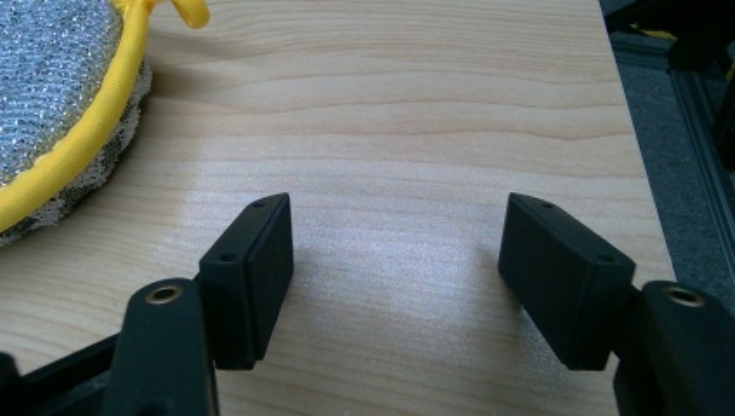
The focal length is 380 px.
Relative to the camera, pixel column 283, row 257 sits at a depth of 8.6 centimeters.
Relative to the camera, pixel column 293, row 278 sits at a depth of 11.1 centimeters.
Relative to the camera, pixel column 723, row 167 sits at a depth of 84.2 centimeters.
Relative to the camera, pixel column 375, row 387 sits at a depth of 9.7 centimeters.
Relative to the camera, pixel column 472, row 156 sits at a depth of 12.9 centimeters.
